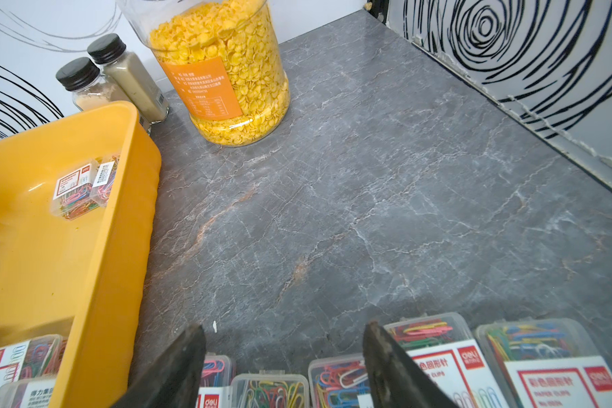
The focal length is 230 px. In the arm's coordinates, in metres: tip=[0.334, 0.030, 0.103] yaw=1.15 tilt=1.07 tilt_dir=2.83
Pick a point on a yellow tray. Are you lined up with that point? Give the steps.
Yellow tray: pixel (56, 274)
Where the gripper would land if lowered vertically: (308, 349)
Gap right in the image ~ -0.275 m
Gap up in the image ~ 0.068 m
Image right, in the arm's axes = (cos(yaw), sin(yaw)) = (cos(1.15), sin(1.15)) = (0.408, 0.913)
Image up, in the arm's axes = (-sin(yaw), cos(yaw)) = (-0.913, 0.408)
Move = gap right * image right + gap up * image up = -0.275 * (0.408, 0.913) + 0.068 * (-0.913, 0.408) = (-0.174, -0.223) m
New position = tip + move = (0.334, 0.030) + (-0.174, -0.223) = (0.160, -0.193) m
Length of the move = sqrt((-0.174)**2 + (-0.223)**2) = 0.283 m
Lined up (within 0.02 m)? 0.283 >= 0.02, so no
